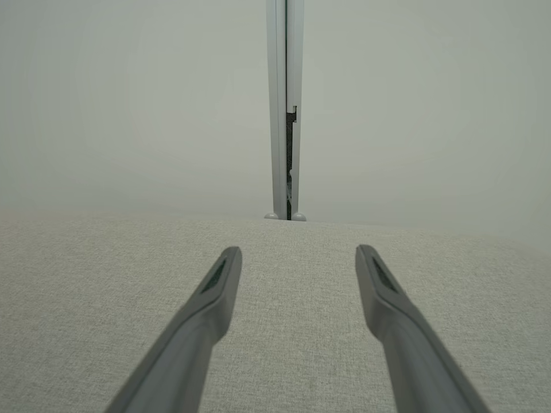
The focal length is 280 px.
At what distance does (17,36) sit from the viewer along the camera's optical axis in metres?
0.613

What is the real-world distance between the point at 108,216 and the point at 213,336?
17.91 inches

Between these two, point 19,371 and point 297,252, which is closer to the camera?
point 19,371

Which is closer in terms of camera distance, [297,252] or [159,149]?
[297,252]

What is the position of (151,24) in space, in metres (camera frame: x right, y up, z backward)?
(-0.243, 0.358, -0.569)

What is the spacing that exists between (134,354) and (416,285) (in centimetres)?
26.9

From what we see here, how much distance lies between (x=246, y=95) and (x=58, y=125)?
1.522 feet

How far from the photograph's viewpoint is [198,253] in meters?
0.345

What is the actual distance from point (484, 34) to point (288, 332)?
61.3 centimetres

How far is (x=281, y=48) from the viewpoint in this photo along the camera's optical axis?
55.3 cm

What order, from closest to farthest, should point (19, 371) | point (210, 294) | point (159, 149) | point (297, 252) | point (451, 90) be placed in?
point (210, 294), point (19, 371), point (297, 252), point (451, 90), point (159, 149)

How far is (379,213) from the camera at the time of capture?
0.677 meters

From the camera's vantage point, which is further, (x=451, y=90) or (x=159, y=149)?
(x=159, y=149)

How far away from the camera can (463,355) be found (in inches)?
8.65

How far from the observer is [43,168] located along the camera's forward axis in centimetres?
75.2

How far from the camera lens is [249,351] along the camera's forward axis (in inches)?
8.77

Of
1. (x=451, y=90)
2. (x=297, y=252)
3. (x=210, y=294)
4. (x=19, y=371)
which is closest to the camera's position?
(x=210, y=294)

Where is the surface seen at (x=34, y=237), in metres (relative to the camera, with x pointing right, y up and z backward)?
(-0.330, -0.042, -0.404)

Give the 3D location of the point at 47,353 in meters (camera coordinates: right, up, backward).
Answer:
(-0.176, -0.113, -0.225)

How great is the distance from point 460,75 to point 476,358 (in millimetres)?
522

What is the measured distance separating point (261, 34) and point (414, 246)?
476 millimetres

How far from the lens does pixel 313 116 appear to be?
60.2 centimetres

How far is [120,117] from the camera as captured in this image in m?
0.664
